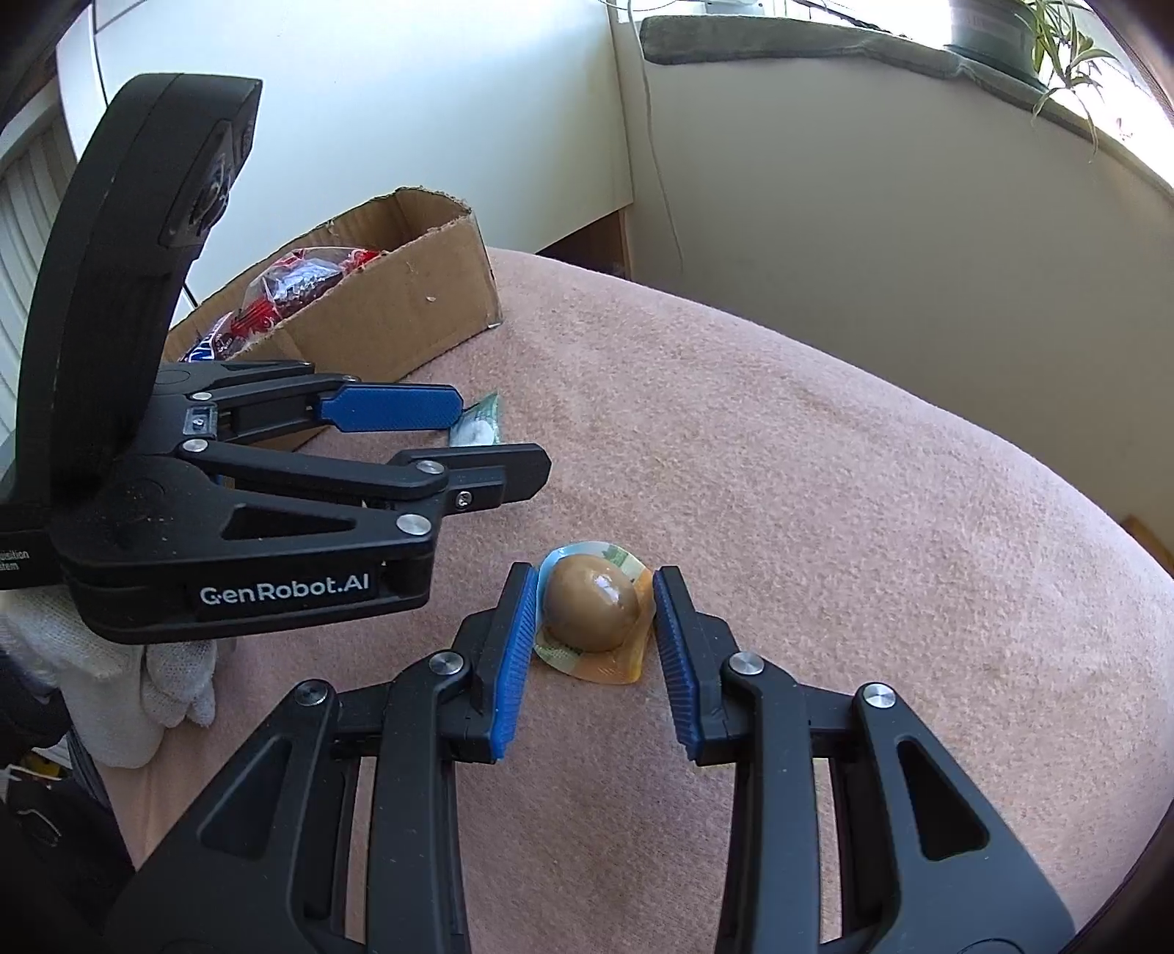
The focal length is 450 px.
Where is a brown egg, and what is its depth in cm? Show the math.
Location: (588, 604)
Edges: (547, 579), (630, 628)
Span in pixels = sqrt((630 - 547)^2 + (628 - 579)^2) = 96 px
Physical span ≈ 2.6 cm
Depth = focal length * physical span / span in pixels = 450 * 2.6 / 96 = 12.2 cm
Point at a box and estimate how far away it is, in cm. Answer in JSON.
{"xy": [425, 296], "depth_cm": 19.0}
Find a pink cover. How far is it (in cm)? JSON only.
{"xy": [862, 534], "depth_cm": 12.7}
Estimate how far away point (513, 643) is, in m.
0.09
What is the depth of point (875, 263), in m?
0.44
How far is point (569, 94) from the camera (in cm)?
45.6
